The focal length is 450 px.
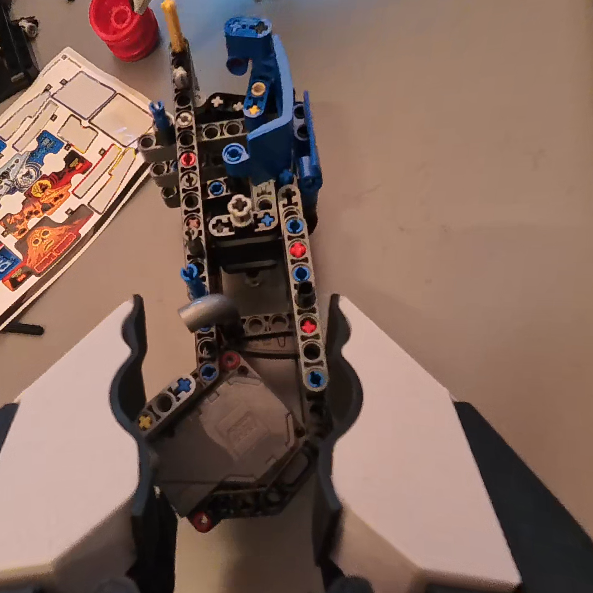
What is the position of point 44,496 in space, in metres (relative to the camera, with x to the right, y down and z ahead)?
(-0.040, 0.032, 0.063)

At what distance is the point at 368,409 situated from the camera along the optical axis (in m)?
0.09

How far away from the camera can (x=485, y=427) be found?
88 millimetres

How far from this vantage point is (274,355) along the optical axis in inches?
5.64

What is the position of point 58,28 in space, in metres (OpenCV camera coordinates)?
(-0.148, -0.160, 0.276)

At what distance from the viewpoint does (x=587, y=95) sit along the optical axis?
0.742 feet

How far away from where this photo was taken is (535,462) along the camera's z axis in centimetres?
16.5

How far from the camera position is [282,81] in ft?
0.52

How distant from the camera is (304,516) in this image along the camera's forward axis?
0.16 m

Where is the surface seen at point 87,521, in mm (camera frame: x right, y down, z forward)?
(-32, 34, 60)

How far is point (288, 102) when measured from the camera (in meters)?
0.15

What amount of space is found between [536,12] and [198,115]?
17.7cm

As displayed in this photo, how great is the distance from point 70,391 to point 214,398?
0.05 metres

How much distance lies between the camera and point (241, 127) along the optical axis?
16.9 centimetres
